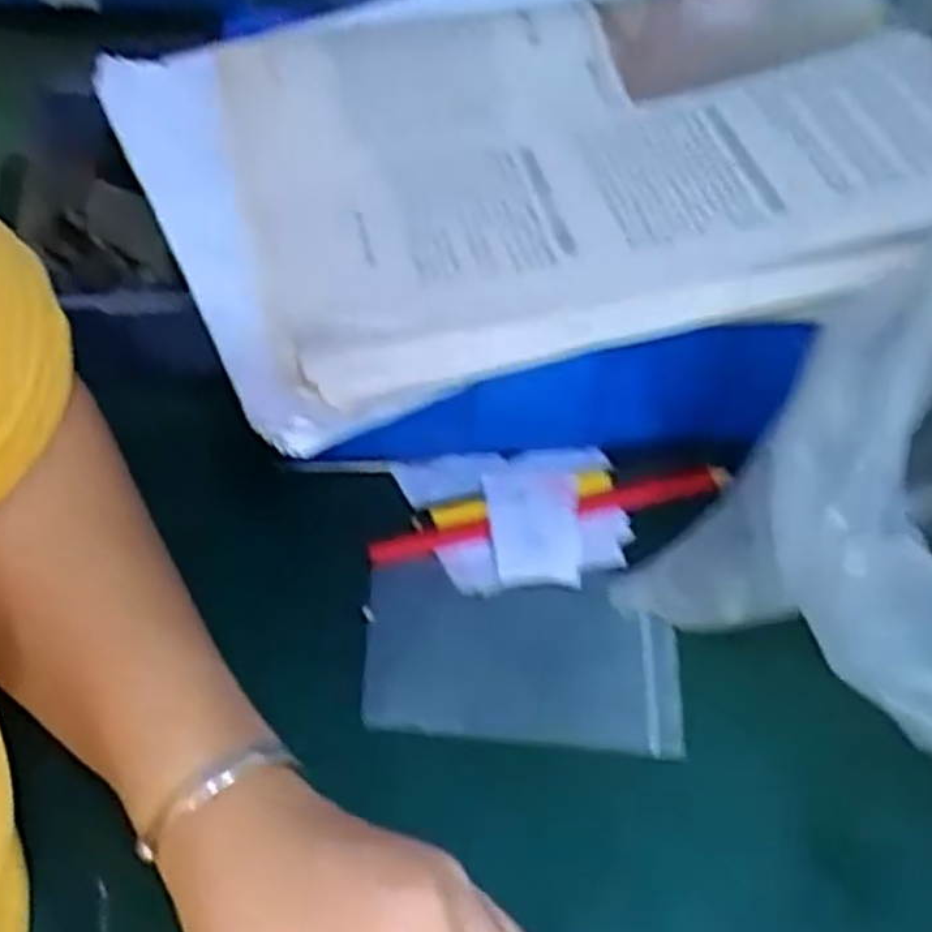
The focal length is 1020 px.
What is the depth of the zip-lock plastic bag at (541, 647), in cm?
41.8
